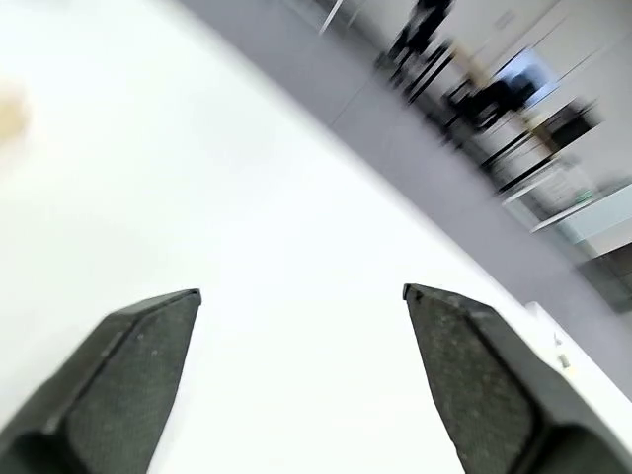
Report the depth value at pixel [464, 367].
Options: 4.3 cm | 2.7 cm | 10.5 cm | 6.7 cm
6.7 cm
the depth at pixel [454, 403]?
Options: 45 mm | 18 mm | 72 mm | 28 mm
72 mm
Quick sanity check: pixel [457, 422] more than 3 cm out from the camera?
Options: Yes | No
Yes
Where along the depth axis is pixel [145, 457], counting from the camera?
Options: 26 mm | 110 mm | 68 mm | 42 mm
68 mm
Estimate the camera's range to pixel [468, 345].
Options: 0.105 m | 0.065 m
0.065 m
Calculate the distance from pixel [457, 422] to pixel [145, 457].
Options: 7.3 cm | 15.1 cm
7.3 cm
